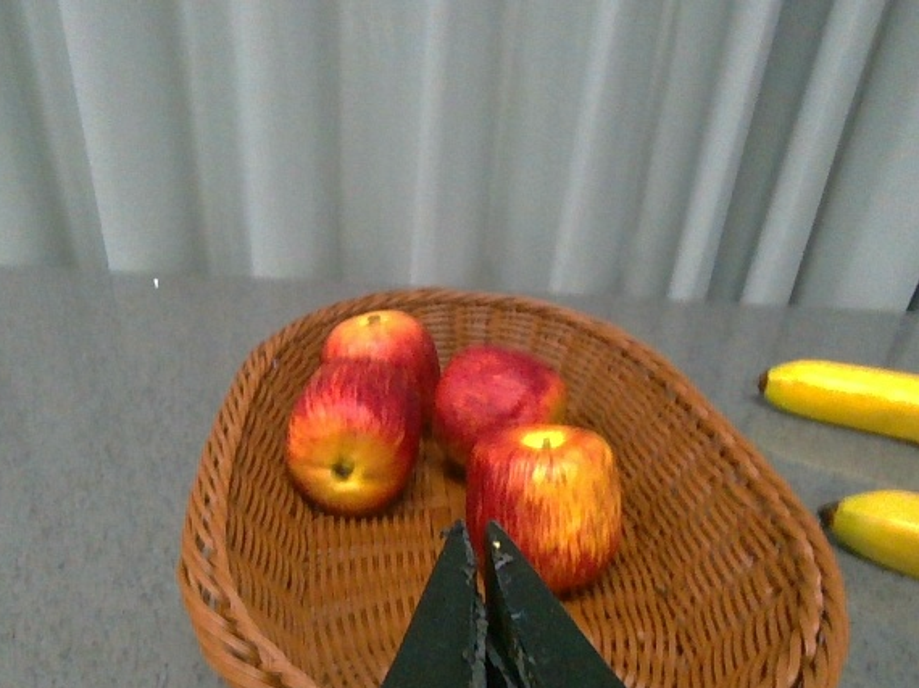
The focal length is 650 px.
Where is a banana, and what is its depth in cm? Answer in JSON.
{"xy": [868, 398], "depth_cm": 41.5}
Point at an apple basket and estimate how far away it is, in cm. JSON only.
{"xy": [715, 613], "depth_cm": 24.7}
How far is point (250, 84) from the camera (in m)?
0.561
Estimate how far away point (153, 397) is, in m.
0.434
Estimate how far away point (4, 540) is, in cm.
31.1
